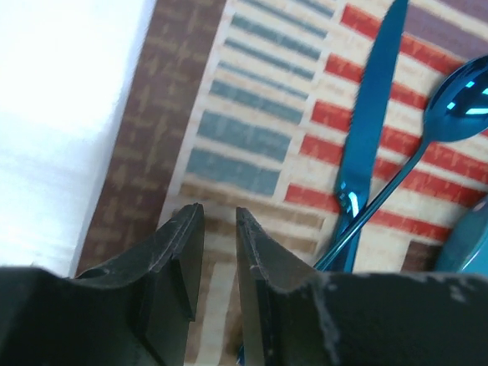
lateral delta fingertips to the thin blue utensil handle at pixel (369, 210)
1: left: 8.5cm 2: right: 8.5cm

2

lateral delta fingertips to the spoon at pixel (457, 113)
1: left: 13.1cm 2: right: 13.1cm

2

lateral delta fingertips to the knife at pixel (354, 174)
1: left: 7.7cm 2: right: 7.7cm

2

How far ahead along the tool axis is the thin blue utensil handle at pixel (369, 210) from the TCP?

1.4cm

